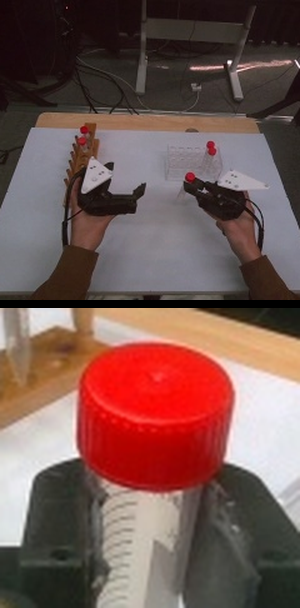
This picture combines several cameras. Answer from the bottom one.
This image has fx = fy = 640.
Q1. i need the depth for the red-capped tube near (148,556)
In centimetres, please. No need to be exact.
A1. 8

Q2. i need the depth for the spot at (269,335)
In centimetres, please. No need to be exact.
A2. 55

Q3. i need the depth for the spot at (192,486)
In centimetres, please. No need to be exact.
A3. 8

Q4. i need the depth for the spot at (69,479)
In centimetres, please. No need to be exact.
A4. 9

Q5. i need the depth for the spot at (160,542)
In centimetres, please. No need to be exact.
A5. 8

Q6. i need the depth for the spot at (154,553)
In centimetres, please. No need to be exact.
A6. 8

